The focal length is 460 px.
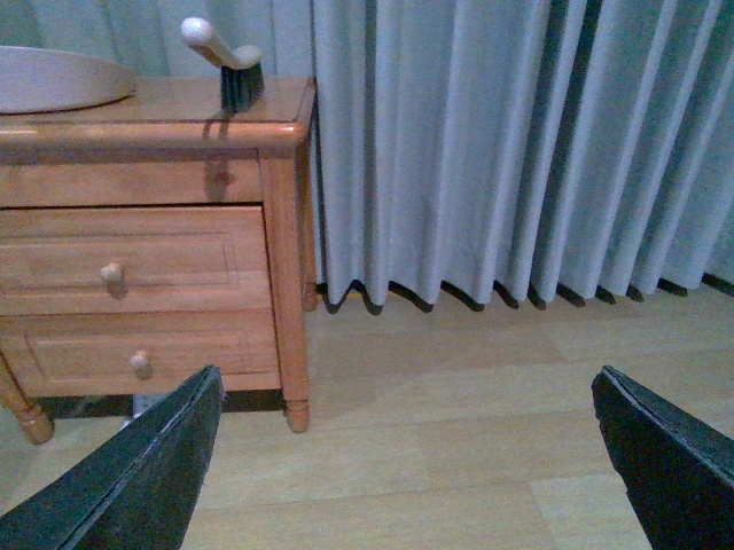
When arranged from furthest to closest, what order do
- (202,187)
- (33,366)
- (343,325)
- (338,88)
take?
(343,325) > (338,88) > (33,366) > (202,187)

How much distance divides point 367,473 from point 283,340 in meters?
0.263

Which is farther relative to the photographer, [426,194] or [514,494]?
[426,194]

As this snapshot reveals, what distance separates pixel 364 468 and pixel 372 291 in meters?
0.395

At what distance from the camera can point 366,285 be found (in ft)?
3.342

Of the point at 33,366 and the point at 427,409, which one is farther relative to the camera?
the point at 427,409

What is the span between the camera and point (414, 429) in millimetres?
801

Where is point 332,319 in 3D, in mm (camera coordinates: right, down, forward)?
(-82, 90, 1063)

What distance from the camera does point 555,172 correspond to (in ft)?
2.991

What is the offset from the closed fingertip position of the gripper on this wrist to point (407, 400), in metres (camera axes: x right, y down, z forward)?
(0.068, 0.203, 0.759)

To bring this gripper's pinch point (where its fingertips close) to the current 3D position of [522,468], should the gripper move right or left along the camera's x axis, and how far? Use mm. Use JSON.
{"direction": "right", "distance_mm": 243}

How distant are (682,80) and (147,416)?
1002mm

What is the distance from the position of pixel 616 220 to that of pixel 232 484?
2.978 feet

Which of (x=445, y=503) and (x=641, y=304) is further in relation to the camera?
(x=641, y=304)

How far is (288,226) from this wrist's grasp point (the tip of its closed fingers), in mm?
474

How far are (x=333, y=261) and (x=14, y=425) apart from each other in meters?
0.629

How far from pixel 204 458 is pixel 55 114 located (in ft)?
1.942

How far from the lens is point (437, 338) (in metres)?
1.006

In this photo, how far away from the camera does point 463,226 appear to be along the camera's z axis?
0.962m

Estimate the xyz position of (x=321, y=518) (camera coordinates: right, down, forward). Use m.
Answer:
(-0.066, 0.343, 0.654)

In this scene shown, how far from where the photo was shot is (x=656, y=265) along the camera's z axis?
1.013 metres

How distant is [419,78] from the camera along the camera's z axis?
821 millimetres

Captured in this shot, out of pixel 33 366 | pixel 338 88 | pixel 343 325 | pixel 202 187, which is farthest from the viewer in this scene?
pixel 343 325

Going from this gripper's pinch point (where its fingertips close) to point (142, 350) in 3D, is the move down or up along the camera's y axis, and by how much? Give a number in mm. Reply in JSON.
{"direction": "down", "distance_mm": 75}

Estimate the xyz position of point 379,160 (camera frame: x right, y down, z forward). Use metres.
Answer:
(0.022, -0.224, 0.854)

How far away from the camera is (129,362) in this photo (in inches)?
25.43

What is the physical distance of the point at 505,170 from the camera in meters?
0.872
